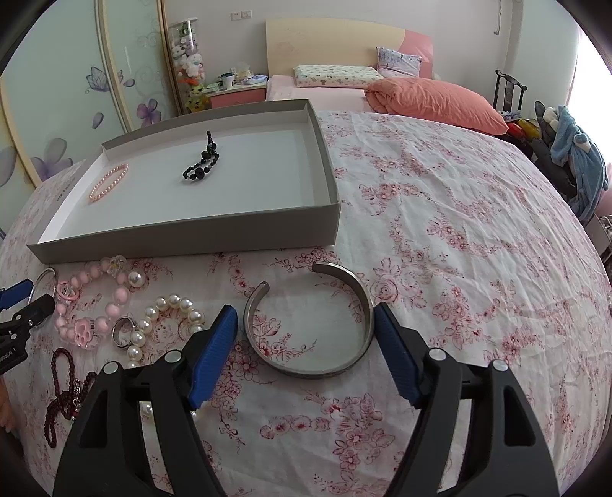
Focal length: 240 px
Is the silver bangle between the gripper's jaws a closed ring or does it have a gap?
It has a gap, so the ring is open.

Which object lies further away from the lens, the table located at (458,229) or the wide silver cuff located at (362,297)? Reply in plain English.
I'd go with the table.

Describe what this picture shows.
A robot gripper's jaws are at a silver bangle on a floral cloth, with beaded jewellery nearby, a shallow white-lined tray holding two more pieces, and a bed with pink bedding in the background.

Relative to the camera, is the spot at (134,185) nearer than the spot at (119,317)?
No.

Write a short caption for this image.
Gripper sorting jewellery in a bedroom

